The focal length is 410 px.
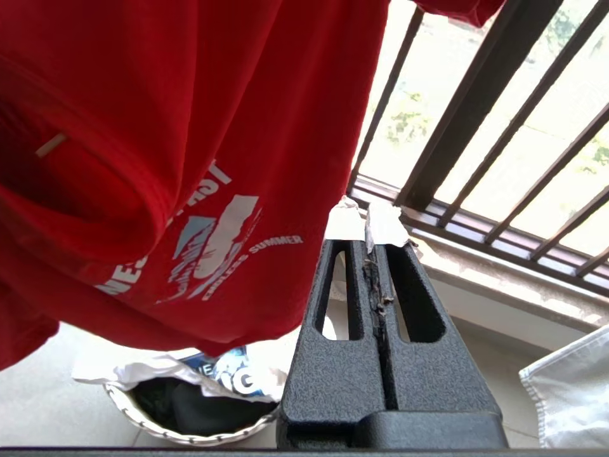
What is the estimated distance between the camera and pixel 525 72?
72.2 centimetres

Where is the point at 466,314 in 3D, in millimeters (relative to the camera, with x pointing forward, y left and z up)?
(1139, -463, -245)

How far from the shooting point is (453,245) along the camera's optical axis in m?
1.05

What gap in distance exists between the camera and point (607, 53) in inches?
26.57

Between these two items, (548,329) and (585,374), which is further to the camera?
(548,329)

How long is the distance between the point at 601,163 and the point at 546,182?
11.1 centimetres

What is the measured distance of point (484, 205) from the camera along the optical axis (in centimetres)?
99.8

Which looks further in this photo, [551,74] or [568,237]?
[568,237]

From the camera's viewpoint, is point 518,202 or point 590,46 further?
point 518,202

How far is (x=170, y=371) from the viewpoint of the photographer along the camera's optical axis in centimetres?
73.3

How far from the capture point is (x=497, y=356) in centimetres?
118.3

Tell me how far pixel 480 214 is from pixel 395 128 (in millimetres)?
318

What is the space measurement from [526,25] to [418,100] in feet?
0.89

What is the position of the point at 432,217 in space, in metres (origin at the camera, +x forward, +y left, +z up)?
(1.045, -0.334, 0.029)

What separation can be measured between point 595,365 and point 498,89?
50.6 cm

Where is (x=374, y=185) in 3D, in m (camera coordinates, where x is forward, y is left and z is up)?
(1.072, -0.186, 0.113)

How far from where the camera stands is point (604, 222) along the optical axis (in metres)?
0.90

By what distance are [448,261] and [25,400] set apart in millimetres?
1058

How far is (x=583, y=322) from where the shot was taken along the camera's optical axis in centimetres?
100.0

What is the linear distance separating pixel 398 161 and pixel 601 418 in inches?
26.46

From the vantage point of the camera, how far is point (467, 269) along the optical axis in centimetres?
103.8
